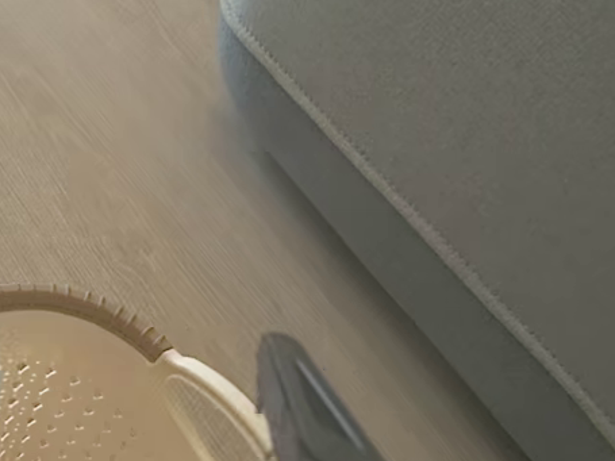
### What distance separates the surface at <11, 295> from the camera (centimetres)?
It's roughly 26.1 centimetres from the lens.

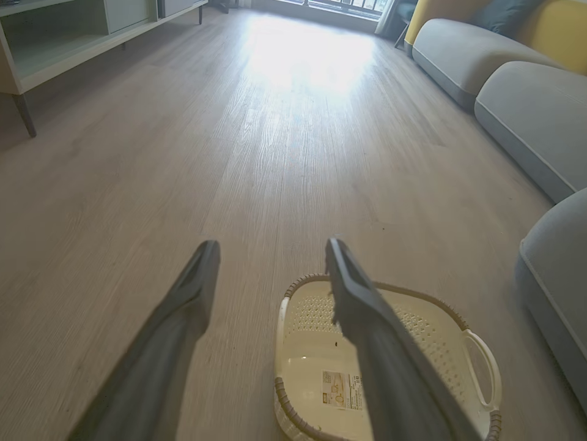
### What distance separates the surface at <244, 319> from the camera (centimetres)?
It's roughly 58.6 centimetres from the lens.

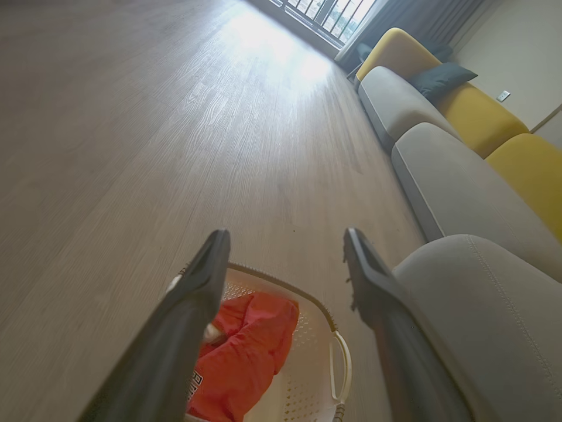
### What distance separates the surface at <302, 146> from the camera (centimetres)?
It's roughly 133.5 centimetres from the lens.

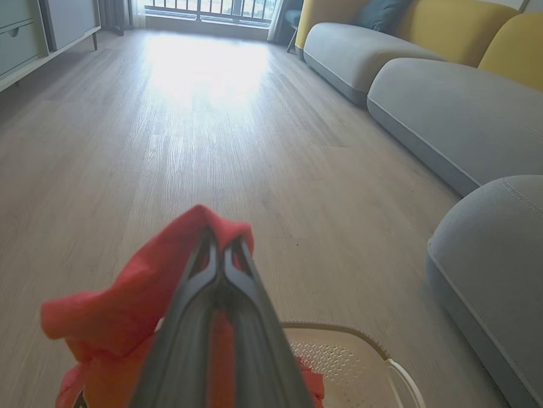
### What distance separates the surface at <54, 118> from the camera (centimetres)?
It's roughly 117.1 centimetres from the lens.

